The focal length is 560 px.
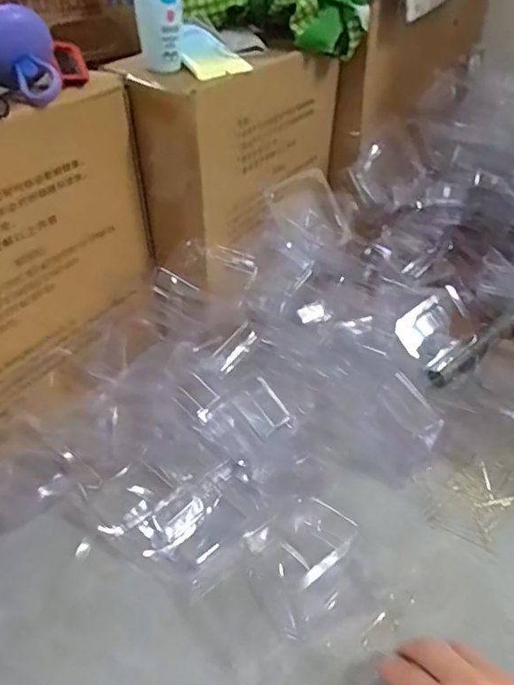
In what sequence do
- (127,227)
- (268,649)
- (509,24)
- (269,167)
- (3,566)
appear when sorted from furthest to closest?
(509,24) > (269,167) > (127,227) > (3,566) > (268,649)

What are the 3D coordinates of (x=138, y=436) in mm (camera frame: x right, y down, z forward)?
(-107, 88, 510)

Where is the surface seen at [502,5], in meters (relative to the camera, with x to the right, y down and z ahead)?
(0.374, -0.498, 0.911)

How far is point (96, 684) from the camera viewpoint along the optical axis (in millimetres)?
370

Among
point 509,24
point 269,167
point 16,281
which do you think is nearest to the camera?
point 16,281

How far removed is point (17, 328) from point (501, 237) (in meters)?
0.669

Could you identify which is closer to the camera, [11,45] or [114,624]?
[114,624]

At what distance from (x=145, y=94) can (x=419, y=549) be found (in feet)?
1.539

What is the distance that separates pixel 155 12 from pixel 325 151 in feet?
0.981

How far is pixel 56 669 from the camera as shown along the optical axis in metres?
0.381

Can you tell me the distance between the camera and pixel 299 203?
70.9cm

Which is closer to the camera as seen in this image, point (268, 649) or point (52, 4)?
point (268, 649)

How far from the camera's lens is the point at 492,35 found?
932 millimetres

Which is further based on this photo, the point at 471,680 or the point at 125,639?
the point at 125,639

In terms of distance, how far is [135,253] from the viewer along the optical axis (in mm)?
609

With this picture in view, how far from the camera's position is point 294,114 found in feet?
2.200

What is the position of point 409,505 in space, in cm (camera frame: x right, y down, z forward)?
(14.1, 15.2, 49.4)

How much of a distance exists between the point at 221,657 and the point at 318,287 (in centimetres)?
41.4

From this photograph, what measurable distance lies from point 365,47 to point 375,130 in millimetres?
94

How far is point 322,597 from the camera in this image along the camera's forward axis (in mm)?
417

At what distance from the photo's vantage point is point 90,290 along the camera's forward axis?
1.879 feet

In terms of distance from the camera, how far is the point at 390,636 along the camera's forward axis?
0.394m

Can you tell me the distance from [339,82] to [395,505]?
51.6 centimetres
